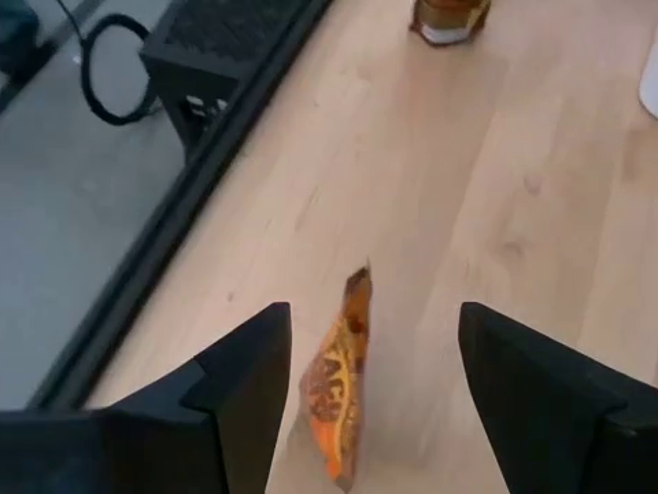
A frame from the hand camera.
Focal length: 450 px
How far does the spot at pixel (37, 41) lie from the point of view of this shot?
57.7 in.
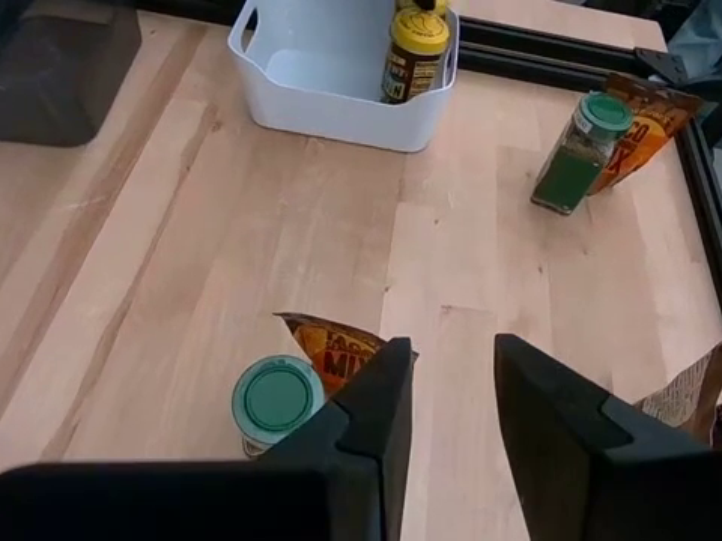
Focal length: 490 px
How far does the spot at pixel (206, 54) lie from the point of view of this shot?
20.9 in.
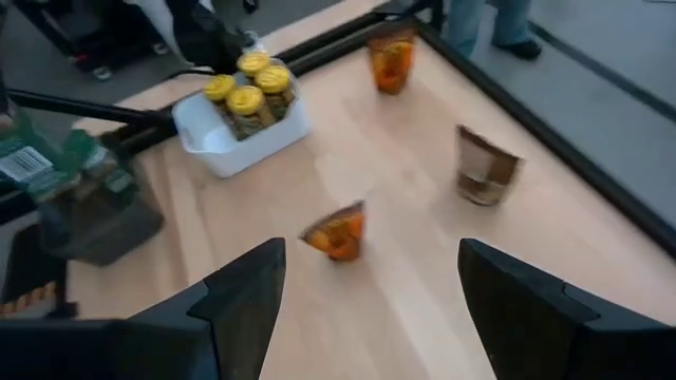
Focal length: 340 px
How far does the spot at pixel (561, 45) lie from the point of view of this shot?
68.5 in.
